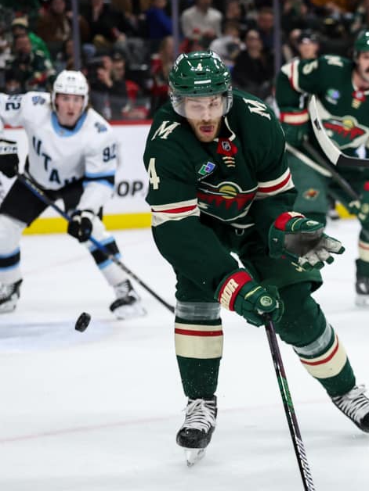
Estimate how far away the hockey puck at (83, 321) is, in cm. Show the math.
Edge pixels: (87, 312), (78, 332)
Physical size ≈ 7.6 cm
Apparent size = √((87 - 78)² + (332 - 312)²) = 22 px
Focal length ≈ 2130 px
Distance from the camera = focal length · physical size / apparent size = 2130 · 7.6 / 22 = 735.8 cm
